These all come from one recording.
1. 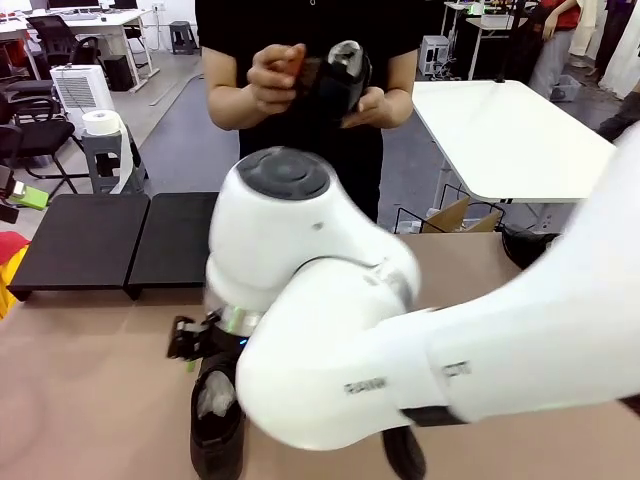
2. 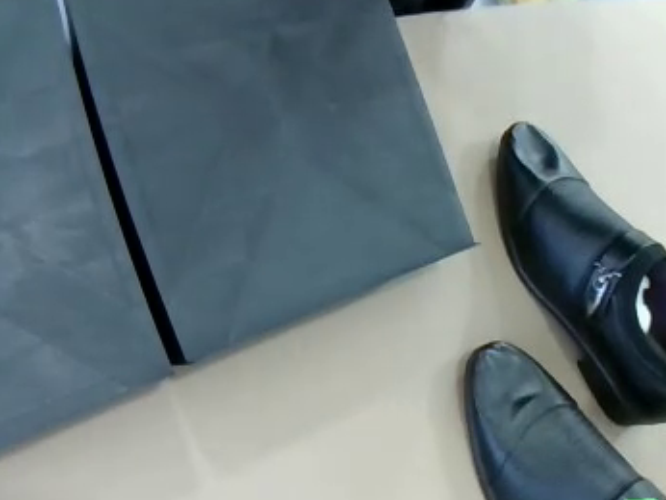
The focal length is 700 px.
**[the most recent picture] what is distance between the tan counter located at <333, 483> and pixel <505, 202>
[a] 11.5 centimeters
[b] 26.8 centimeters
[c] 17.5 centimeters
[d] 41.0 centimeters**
[b]

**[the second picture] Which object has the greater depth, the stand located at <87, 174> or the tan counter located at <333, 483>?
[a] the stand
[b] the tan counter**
[b]

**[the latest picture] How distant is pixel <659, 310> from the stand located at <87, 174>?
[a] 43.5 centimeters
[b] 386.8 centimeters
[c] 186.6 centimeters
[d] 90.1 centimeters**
[a]

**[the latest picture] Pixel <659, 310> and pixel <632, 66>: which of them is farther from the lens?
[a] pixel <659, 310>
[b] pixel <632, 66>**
[b]

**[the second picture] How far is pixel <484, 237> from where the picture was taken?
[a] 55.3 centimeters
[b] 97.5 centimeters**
[a]

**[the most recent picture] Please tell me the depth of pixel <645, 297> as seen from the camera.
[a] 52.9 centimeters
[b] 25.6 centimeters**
[a]

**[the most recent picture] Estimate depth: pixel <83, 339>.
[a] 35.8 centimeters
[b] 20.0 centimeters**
[a]

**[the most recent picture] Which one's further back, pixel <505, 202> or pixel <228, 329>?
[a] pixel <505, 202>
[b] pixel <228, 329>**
[a]

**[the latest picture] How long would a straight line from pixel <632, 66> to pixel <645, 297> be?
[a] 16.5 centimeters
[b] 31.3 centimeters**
[b]

